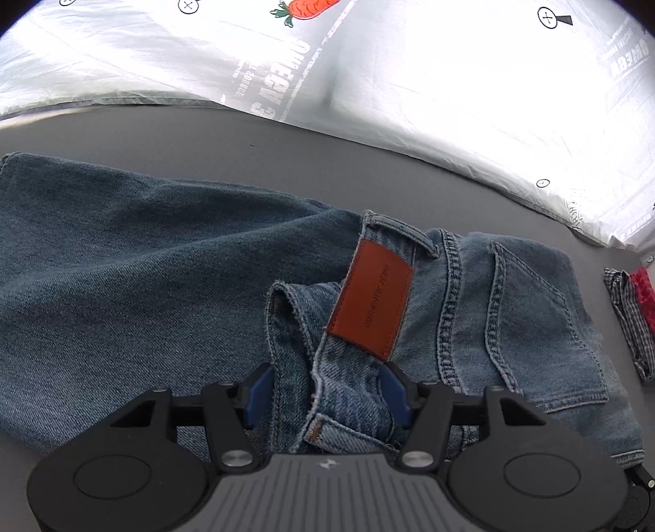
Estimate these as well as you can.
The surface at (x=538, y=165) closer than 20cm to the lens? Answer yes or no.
no
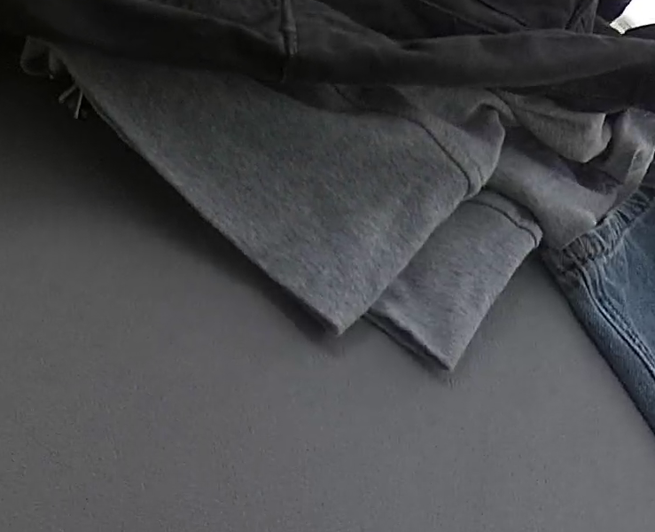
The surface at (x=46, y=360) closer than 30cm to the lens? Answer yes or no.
yes
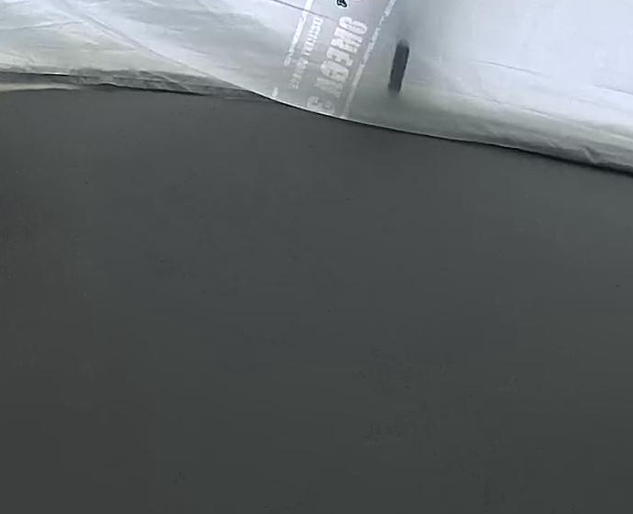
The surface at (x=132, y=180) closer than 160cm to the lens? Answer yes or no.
yes
